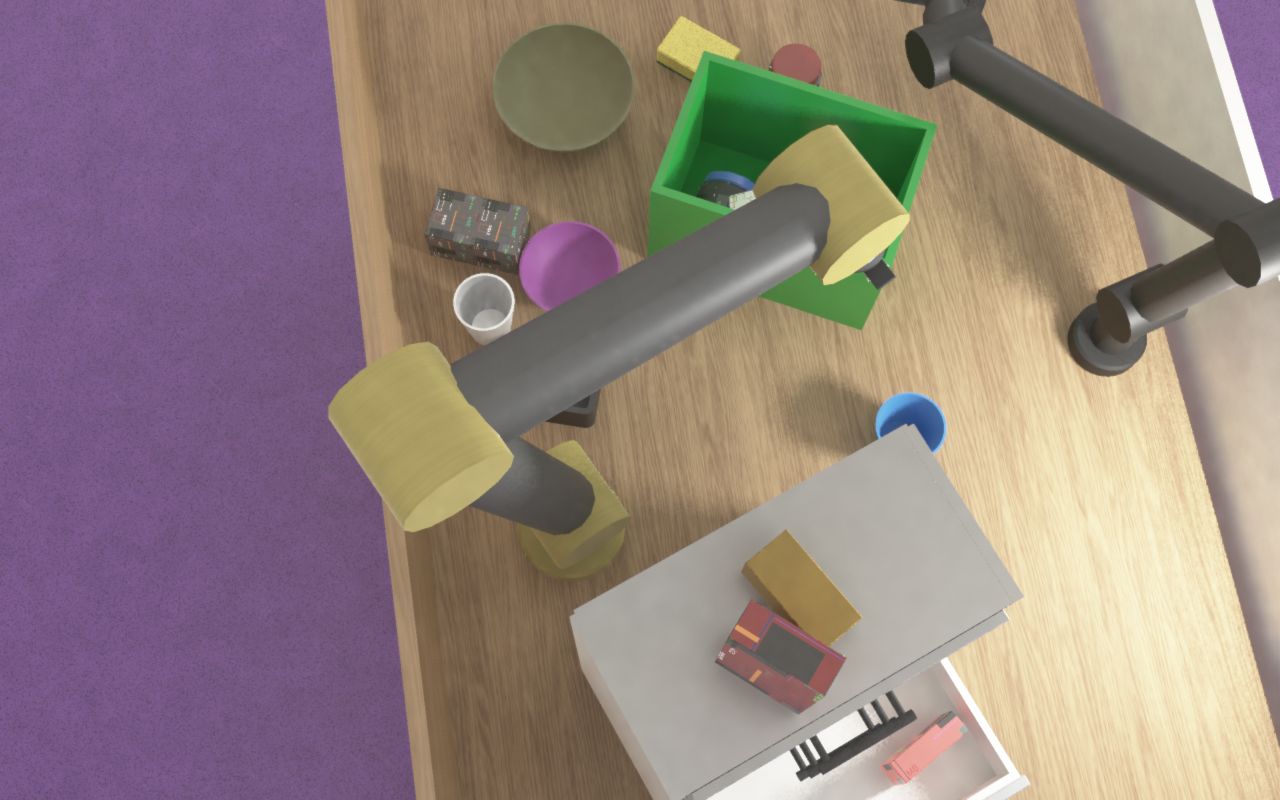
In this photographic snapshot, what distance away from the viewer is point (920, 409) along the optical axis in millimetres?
1869

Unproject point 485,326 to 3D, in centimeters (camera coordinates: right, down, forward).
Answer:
(-20.3, -9.7, 194.1)

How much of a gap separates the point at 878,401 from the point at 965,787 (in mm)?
504

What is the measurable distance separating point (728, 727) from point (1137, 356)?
86.8 cm

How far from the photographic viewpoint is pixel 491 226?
75.15 inches

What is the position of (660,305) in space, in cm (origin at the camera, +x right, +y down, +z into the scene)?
(1.7, -8.0, 125.4)

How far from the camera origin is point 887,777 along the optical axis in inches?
66.38

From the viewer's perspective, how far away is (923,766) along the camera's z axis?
1.620 metres

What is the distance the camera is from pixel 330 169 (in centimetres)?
298.0

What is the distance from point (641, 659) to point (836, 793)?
1.435ft

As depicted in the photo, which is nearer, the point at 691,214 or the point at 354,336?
the point at 691,214

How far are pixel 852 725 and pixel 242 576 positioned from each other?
1435 millimetres

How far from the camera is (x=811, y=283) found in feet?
6.102

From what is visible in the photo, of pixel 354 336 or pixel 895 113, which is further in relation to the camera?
pixel 354 336

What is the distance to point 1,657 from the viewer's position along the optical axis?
2698 mm

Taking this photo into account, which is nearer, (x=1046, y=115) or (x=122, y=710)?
(x=1046, y=115)

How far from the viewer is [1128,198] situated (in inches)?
81.76
